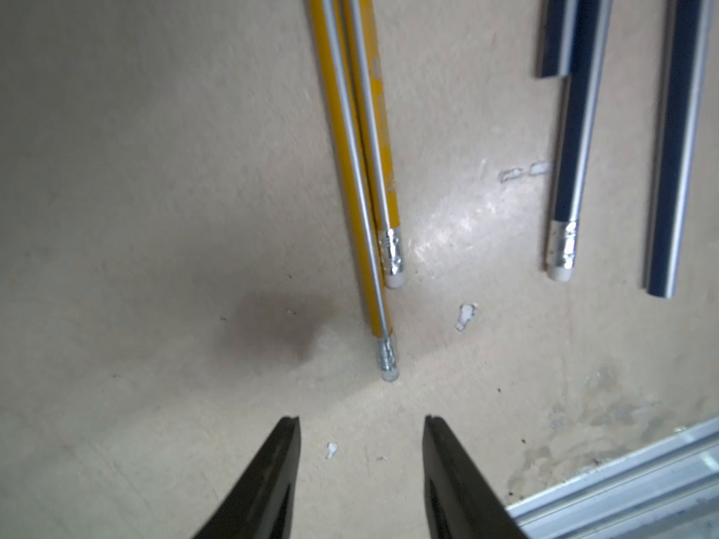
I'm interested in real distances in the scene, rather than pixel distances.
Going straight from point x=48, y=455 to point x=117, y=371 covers 5.5 centimeters.
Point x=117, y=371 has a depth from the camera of 11.2 centimeters.
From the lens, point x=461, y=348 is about 11.3 centimeters away.
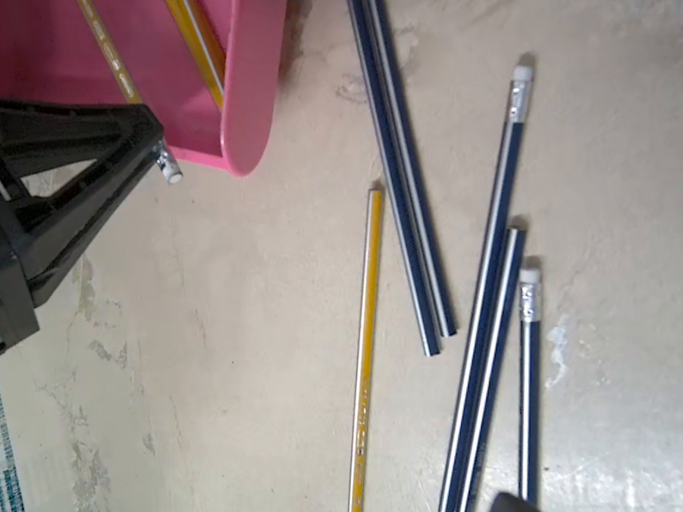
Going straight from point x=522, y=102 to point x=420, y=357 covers 11.6 centimeters.
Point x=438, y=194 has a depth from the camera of 24.3 centimeters.
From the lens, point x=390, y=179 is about 25.1 centimeters away.
